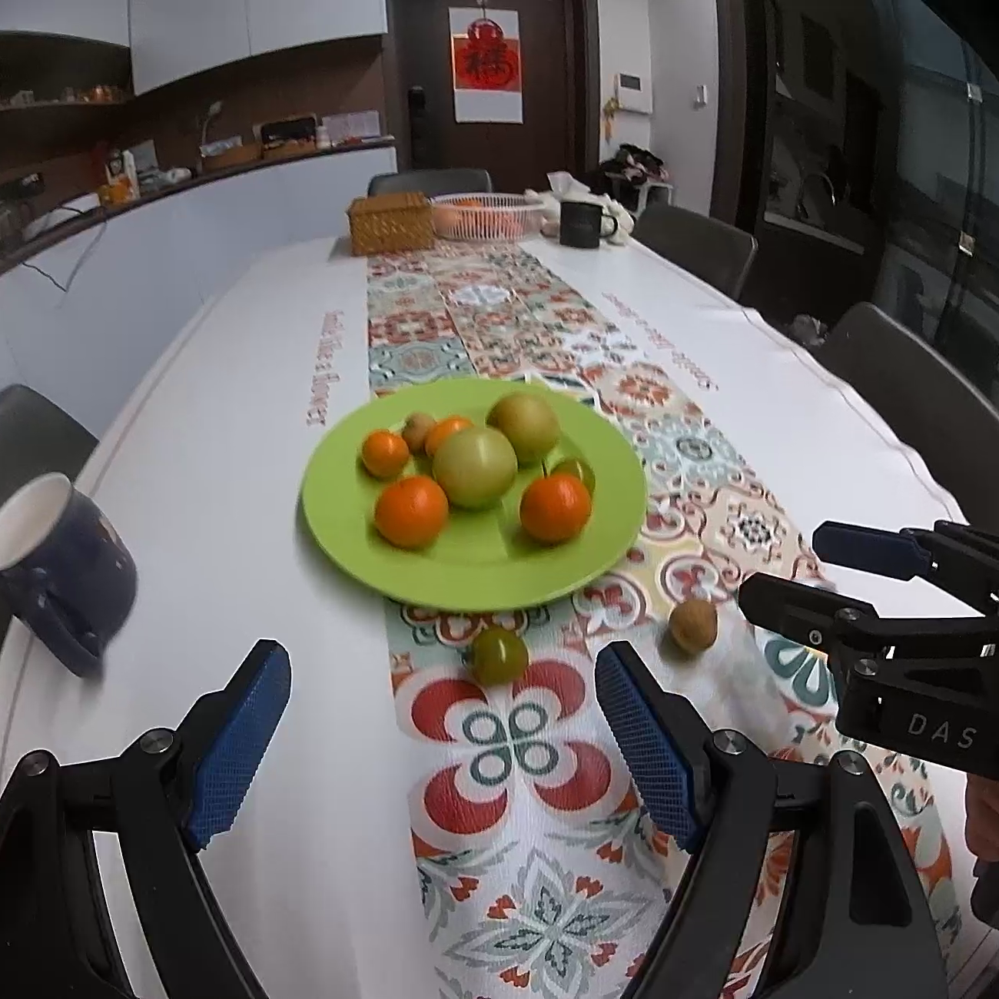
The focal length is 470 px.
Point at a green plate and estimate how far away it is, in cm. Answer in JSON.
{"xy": [484, 563], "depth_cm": 25.9}
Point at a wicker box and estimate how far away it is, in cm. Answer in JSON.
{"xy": [386, 224], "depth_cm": 74.1}
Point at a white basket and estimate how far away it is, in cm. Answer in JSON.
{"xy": [462, 217], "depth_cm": 79.3}
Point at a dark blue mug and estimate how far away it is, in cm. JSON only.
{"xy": [61, 559], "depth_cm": 19.3}
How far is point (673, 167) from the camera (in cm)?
150.7
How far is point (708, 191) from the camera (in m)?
1.356
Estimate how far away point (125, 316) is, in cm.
108.0
